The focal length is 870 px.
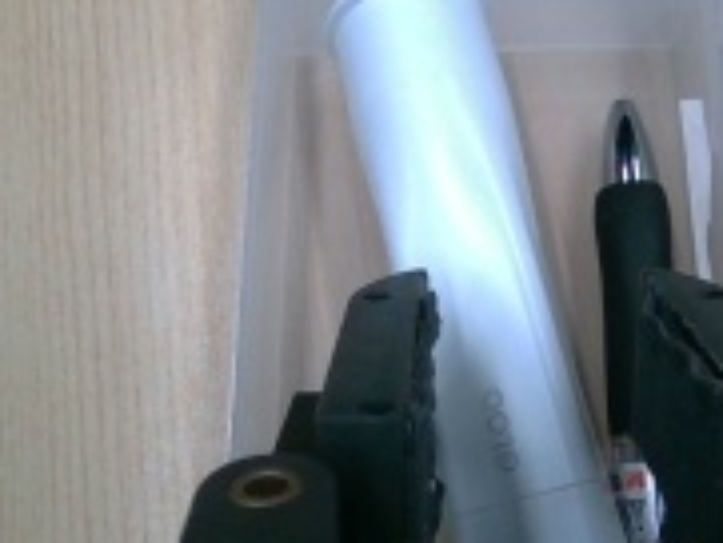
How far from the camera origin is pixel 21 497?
0.136 meters

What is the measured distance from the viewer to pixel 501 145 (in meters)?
0.127

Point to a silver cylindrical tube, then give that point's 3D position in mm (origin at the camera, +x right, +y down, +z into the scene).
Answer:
[465, 261], at (15, -1, 122)

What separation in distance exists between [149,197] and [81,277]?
17mm

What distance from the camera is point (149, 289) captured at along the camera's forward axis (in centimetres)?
14.5

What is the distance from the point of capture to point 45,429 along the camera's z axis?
13.9cm

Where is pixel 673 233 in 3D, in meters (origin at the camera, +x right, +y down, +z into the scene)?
(0.051, -0.006, 0.138)

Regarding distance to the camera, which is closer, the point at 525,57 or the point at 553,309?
the point at 553,309

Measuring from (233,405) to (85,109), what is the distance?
2.32 inches

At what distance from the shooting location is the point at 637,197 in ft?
0.428

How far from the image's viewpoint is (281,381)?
137 millimetres

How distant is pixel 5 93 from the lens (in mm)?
159

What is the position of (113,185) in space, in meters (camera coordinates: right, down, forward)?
(-0.041, -0.014, 0.151)

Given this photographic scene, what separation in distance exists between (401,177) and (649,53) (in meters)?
0.055

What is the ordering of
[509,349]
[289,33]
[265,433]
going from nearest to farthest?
[509,349] → [265,433] → [289,33]

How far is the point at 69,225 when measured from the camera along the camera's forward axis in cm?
15.0

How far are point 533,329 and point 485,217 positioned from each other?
0.019 metres

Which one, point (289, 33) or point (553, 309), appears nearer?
point (553, 309)
